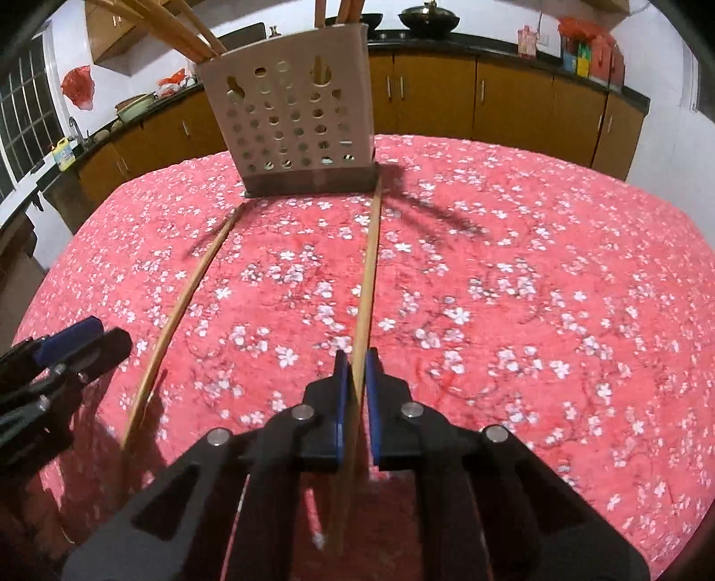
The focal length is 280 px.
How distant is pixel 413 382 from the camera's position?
0.123m

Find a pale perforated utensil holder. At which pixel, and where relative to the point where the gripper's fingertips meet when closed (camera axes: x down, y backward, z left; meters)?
(291, 116), offset (-0.173, -0.050, 0.052)

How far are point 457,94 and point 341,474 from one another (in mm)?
1406

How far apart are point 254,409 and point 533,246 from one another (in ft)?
0.688

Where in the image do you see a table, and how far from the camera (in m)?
(559, 277), 0.151 m

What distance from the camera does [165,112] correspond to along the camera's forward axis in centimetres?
104.8

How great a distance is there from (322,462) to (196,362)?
113mm

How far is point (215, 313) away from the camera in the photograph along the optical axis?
0.160 m

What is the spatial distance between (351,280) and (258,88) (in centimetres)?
16.4

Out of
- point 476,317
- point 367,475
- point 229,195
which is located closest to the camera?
point 367,475

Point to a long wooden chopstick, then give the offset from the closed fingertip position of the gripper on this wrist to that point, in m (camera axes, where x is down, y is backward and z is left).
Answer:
(179, 309), offset (-0.024, -0.032, 0.124)

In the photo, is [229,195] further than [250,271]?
Yes

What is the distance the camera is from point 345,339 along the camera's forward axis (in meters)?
0.141

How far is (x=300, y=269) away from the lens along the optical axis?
174mm

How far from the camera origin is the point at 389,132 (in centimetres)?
117.8

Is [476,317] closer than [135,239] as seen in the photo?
Yes

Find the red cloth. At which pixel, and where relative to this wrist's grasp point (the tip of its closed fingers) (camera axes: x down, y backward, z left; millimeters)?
[536, 291], offset (-37, -17, -113)

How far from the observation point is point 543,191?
21.9 centimetres

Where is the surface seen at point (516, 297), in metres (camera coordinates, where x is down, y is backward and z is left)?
(0.004, -0.146, -0.097)

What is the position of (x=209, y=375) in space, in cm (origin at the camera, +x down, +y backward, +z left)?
(4.7, -13.3, 8.2)

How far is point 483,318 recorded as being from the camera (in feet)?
0.460
